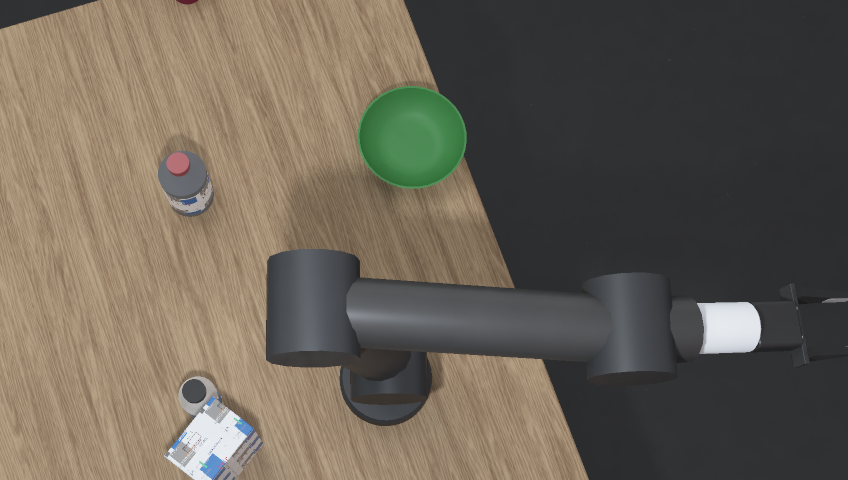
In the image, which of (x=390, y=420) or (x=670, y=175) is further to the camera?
(x=670, y=175)

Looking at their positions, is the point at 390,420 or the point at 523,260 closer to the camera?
the point at 390,420

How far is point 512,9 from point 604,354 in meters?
1.728

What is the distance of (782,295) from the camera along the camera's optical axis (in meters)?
1.439

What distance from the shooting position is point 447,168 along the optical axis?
5.981ft

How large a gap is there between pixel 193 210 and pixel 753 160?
1.518 metres

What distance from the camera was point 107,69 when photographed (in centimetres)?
186.3

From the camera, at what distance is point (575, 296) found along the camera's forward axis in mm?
1333

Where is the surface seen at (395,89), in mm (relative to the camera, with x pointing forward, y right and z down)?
(1837, -42, -221)

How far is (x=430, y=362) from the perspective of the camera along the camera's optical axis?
1.769 meters

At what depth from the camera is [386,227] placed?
71.64 inches

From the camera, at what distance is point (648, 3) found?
293.8cm

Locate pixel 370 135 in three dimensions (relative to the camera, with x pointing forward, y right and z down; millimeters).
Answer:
(1838, -78, -153)

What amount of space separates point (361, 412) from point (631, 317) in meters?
0.522

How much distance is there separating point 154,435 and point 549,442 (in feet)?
1.791

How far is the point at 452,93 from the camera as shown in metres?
2.850

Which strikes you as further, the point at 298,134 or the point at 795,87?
the point at 795,87
